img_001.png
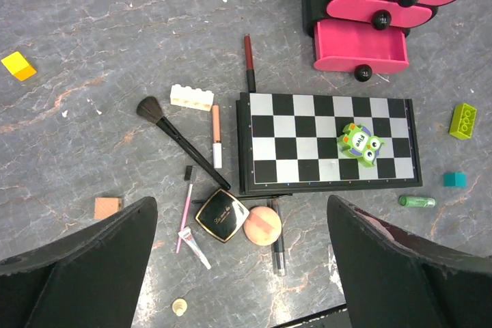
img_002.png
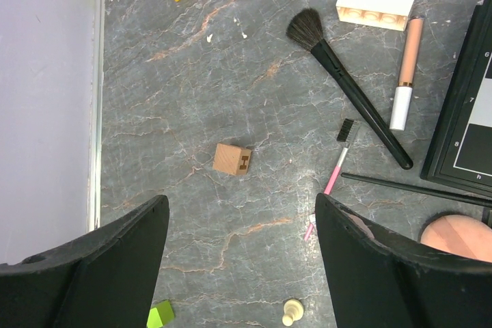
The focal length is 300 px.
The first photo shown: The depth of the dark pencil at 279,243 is 0.467 m.
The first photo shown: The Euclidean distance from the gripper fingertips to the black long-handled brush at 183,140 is 0.325 m.
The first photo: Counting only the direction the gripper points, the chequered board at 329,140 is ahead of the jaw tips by 0.255 m.
